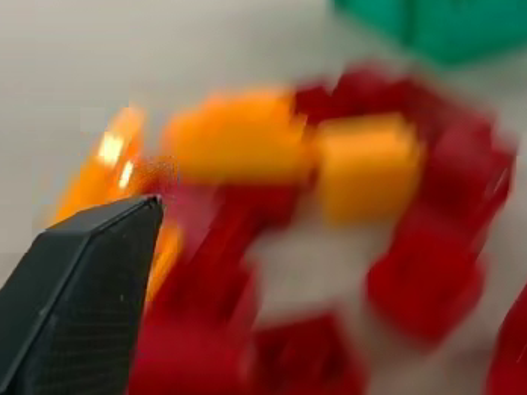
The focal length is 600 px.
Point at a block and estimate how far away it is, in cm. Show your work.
Location: (371, 156)
Edge pixels: (318, 169), (421, 169)
Size in the image = 421 - 318 = 103 px
True size ≈ 4.0 cm
Depth = focal length · true size / size in the image = 600 · 4.0 / 103 = 23.3 cm
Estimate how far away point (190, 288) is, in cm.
18.9
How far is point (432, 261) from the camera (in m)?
0.197
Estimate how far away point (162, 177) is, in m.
0.241
